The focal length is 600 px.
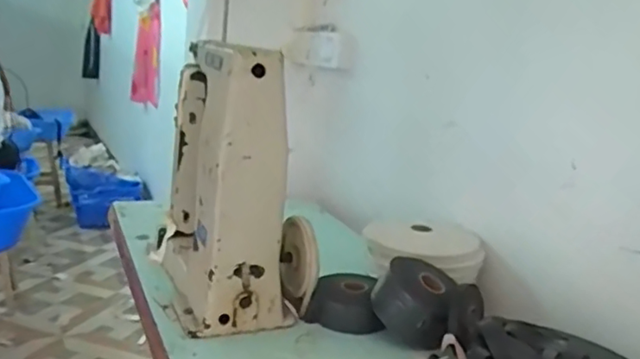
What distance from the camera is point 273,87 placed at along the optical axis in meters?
0.820

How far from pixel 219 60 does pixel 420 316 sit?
442mm

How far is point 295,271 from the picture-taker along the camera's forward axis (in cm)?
93.5

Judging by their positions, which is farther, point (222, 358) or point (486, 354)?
point (222, 358)

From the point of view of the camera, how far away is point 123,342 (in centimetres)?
222.0

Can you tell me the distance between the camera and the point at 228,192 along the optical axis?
83.2 centimetres

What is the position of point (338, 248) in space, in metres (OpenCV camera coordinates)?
(0.044, 0.165, 1.452)

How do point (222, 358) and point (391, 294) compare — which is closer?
point (222, 358)

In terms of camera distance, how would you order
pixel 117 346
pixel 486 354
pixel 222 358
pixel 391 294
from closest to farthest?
pixel 486 354, pixel 222 358, pixel 391 294, pixel 117 346

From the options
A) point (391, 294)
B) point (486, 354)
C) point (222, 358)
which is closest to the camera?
point (486, 354)

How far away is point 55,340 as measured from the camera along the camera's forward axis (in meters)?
2.177

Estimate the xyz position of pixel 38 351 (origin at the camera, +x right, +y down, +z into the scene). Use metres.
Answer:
(-0.950, 0.581, 2.053)

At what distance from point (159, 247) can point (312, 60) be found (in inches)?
24.50

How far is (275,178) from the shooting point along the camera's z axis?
844 millimetres

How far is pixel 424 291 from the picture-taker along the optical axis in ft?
2.746

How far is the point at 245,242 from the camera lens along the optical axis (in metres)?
0.855

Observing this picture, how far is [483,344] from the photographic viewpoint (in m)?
0.752

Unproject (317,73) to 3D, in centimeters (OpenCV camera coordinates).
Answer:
(-0.7, -27.2, 155.2)

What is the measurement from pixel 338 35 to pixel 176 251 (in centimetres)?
66.8

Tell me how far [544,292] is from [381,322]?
0.257 meters

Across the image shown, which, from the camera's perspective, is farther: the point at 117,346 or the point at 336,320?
the point at 117,346

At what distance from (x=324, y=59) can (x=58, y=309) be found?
1.605 m

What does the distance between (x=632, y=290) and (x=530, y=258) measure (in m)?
0.170
